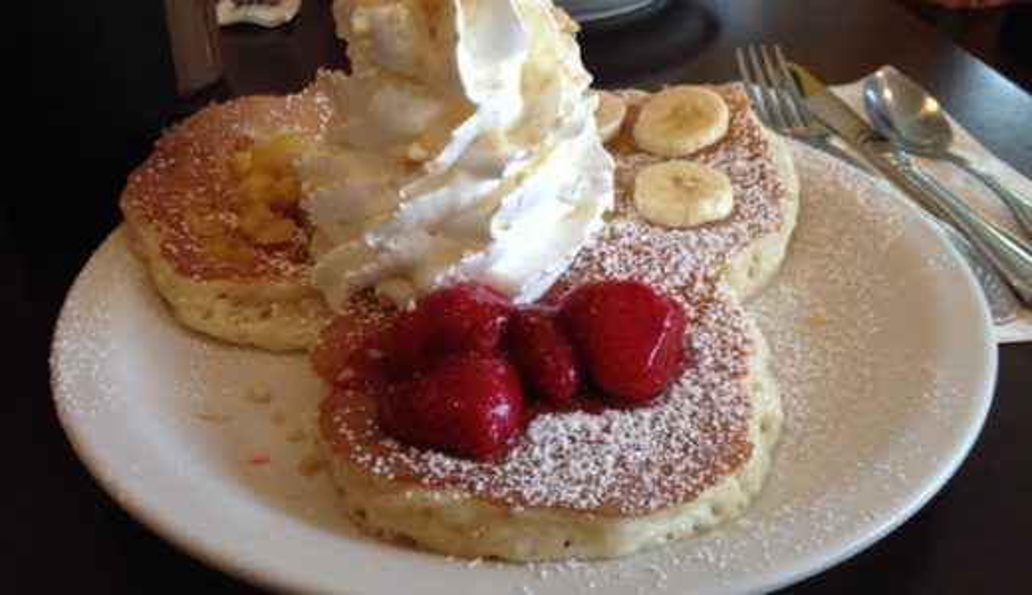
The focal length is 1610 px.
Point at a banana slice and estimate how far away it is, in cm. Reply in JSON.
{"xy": [681, 193], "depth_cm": 50.8}
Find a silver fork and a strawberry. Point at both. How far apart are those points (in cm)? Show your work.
Silver fork: pixel (806, 129), depth ≈ 59.9 cm
Strawberry: pixel (455, 405), depth ≈ 40.2 cm
Gap across the image ≈ 15.2 cm
Depth gap = 59.9 − 40.2 = 19.7 cm
Straight-line distance = √(gap across the image² + depth gap²) = √(15.2² + 19.7²) = 24.9 cm
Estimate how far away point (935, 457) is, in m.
0.413
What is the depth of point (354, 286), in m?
0.470
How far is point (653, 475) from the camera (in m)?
0.404
